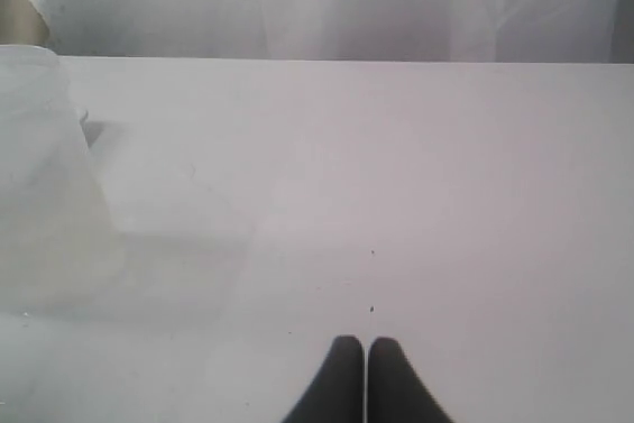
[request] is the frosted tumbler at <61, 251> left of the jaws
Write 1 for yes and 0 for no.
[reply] 1
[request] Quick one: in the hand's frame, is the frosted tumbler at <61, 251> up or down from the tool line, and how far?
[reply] 4.3 centimetres down
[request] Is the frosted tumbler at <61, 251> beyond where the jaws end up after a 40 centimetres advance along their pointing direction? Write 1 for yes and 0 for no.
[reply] 0
